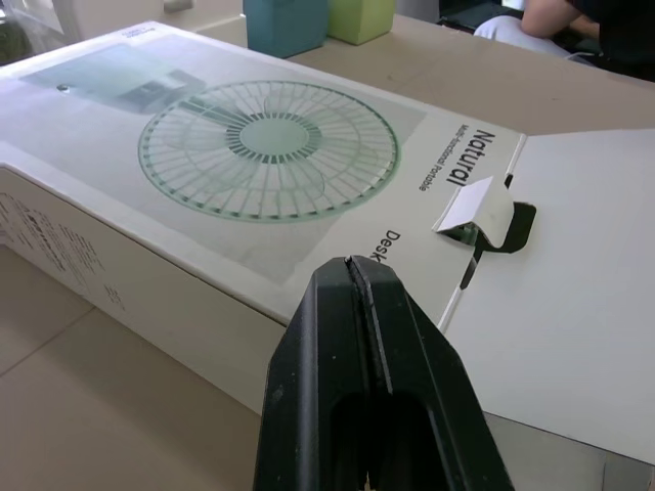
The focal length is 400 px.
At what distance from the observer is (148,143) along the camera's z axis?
16.3cm

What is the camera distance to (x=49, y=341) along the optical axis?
18.6cm

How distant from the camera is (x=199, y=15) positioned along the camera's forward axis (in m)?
0.349

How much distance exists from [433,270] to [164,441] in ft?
0.406

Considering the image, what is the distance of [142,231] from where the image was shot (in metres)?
0.129

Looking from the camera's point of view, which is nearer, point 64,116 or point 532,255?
point 532,255

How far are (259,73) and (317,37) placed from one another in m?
0.285

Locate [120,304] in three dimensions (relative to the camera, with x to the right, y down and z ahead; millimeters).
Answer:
(-88, 25, 171)

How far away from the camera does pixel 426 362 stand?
2.46 inches

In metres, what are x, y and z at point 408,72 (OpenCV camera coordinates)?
(0.092, -0.196, 0.455)

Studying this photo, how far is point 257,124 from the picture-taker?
17.9 centimetres

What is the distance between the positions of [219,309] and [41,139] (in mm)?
109

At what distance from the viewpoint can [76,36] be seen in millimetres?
291

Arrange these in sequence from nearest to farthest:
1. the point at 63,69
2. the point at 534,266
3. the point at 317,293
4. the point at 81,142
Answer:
the point at 317,293 < the point at 534,266 < the point at 81,142 < the point at 63,69

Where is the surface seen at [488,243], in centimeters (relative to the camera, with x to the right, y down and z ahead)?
(5.4, 0.0, 13.6)

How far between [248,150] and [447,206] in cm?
8.2

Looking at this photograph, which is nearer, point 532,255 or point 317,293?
point 317,293

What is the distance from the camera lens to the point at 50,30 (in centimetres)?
30.0

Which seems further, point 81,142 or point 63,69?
point 63,69

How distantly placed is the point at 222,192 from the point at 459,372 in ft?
0.355

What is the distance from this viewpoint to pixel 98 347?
0.606ft

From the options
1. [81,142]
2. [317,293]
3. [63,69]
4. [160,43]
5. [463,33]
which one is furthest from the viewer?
[463,33]

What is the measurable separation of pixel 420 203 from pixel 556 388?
0.251 ft
